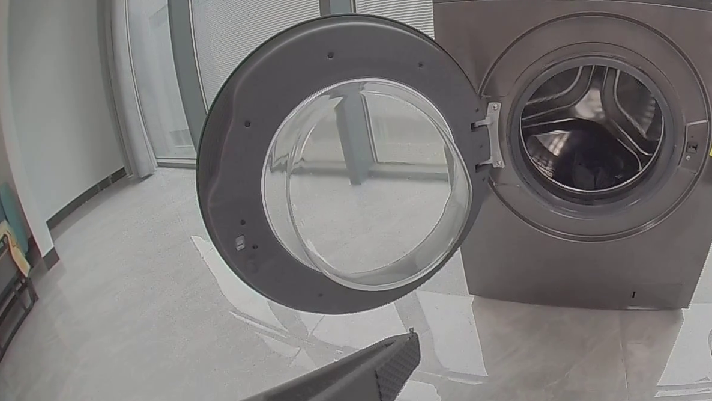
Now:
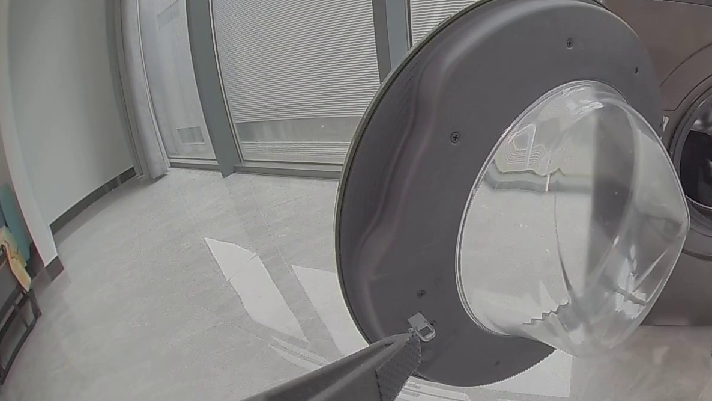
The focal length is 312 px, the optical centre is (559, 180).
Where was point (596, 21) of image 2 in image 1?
[359, 35]
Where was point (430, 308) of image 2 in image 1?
[251, 234]
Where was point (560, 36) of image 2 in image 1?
[321, 52]
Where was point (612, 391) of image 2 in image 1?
[483, 359]
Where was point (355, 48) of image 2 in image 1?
hidden
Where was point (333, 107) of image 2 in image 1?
hidden
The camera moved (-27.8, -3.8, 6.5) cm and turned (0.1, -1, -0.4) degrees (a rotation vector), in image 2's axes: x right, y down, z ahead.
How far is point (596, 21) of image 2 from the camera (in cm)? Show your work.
Match in image 1: (359, 35)
Lens distortion: too large to triangulate
Depth by eye ~ 26.8 cm
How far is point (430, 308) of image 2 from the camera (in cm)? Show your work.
Match in image 1: (251, 234)
Lens distortion: too large to triangulate
Depth by eye ~ 22.9 cm
